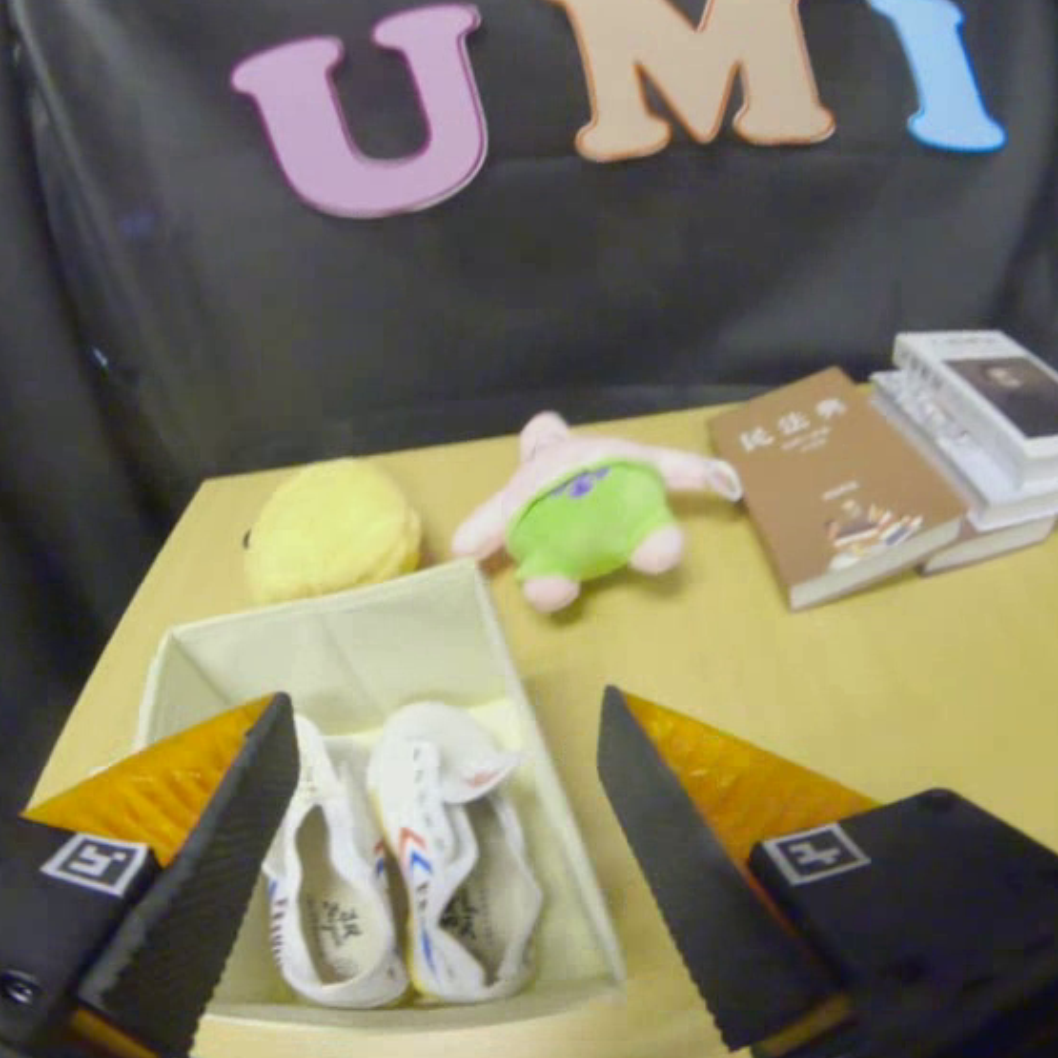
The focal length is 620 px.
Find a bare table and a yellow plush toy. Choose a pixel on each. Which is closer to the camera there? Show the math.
Bare table: at (940, 675), depth ~ 35.3 cm
Yellow plush toy: at (330, 529), depth ~ 51.0 cm
Comparison: 35.3 < 51.0
Answer: bare table
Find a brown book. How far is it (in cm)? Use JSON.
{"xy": [835, 485], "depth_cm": 49.5}
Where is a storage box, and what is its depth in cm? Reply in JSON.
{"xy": [366, 641], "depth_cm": 36.1}
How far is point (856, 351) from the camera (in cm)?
80.0
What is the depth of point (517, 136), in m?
0.664
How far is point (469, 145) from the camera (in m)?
0.676
